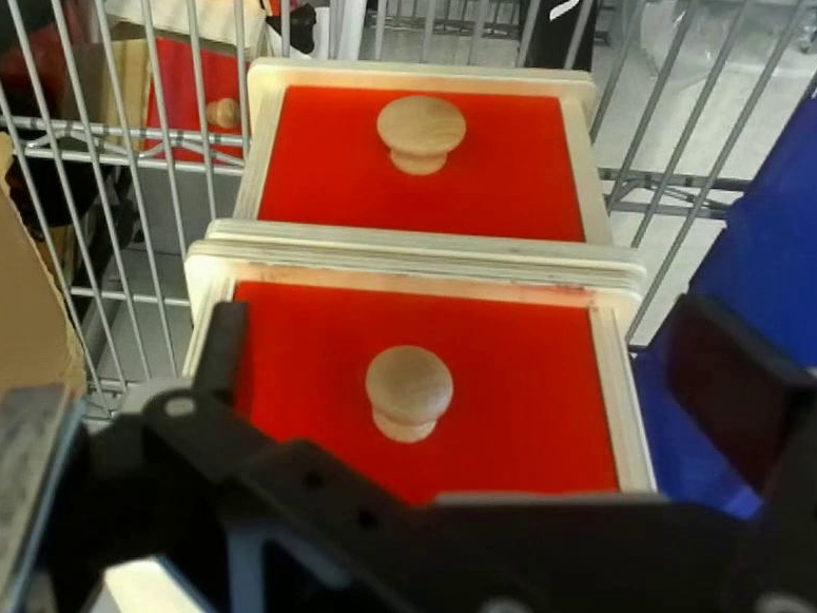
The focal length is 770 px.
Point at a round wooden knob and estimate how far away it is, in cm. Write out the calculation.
Location: (422, 123)
Edges: (380, 135), (464, 135)
Size in the image = 464 - 380 = 84 px
Real size ≈ 3.1 cm
Distance from the camera = focal length · real size / size in the image = 770 · 3.1 / 84 = 28.4 cm
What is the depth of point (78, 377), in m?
0.52
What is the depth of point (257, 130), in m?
0.32
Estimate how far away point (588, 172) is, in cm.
29.6
